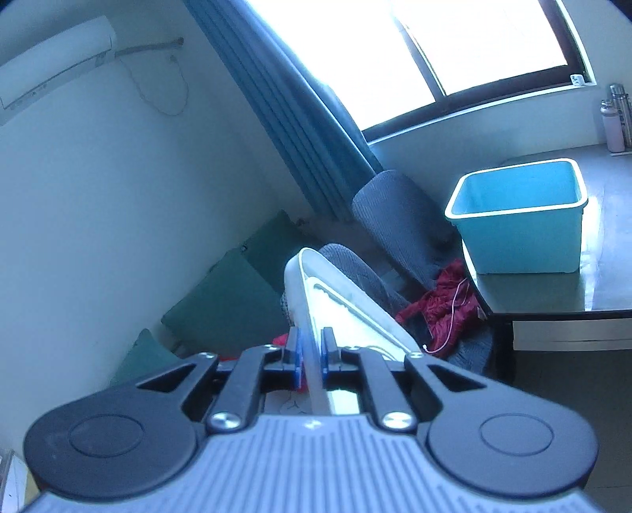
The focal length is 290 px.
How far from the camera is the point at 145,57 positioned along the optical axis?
1.281 meters

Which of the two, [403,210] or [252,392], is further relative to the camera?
[403,210]

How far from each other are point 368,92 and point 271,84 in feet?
1.593

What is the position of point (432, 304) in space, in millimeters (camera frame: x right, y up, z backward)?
(416, -139, -973)

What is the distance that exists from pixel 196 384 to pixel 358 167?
54.00 inches

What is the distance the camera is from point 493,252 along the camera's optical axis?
53.3 cm

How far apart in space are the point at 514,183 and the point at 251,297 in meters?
1.193

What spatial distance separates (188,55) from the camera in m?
1.489

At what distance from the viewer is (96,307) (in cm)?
109.7

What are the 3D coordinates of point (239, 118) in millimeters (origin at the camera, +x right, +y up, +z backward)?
(-484, 948, -1682)

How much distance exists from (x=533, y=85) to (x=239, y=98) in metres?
1.616

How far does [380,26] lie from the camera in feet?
3.274

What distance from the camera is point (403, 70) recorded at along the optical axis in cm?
110.6

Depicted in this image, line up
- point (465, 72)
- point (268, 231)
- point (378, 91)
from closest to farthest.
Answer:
point (465, 72) → point (378, 91) → point (268, 231)

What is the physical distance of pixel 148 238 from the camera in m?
1.338

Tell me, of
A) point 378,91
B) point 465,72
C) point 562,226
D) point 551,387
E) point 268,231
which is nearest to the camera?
point 562,226

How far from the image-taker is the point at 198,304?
4.320 feet

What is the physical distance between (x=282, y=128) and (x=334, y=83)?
1.269ft

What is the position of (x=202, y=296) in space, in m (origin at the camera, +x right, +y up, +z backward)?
(-0.537, -0.150, -1.331)

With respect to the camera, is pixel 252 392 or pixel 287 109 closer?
pixel 252 392

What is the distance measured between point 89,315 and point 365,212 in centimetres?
133.5

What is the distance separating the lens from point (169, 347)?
4.371ft
